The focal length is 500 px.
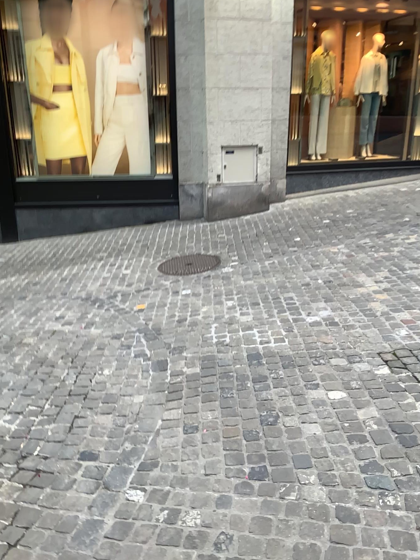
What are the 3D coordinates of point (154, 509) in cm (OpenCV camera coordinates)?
(-23, 93, 204)

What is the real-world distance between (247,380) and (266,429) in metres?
0.52

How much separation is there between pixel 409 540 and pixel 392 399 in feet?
3.02

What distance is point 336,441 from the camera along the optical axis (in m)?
2.36

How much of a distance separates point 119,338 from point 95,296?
1105 millimetres

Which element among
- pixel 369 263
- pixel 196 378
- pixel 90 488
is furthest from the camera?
pixel 369 263

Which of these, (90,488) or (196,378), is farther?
(196,378)

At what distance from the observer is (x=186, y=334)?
148 inches

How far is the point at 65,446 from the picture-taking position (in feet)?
8.08

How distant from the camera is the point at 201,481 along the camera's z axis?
7.18 ft

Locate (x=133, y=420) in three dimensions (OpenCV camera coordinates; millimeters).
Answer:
(-412, 753, 2677)

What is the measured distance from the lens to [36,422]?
2658mm

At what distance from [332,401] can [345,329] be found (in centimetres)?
96

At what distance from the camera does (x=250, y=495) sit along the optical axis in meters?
2.09

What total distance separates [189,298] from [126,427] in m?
1.98

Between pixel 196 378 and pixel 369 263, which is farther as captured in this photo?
pixel 369 263

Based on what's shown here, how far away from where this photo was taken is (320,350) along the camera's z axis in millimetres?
3261

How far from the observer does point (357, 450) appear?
229 centimetres

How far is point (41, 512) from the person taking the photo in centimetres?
205

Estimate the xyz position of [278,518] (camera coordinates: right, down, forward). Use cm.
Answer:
(26, 93, 195)

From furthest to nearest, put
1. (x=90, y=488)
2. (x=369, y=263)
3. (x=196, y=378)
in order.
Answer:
(x=369, y=263)
(x=196, y=378)
(x=90, y=488)

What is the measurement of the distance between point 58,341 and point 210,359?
3.98ft
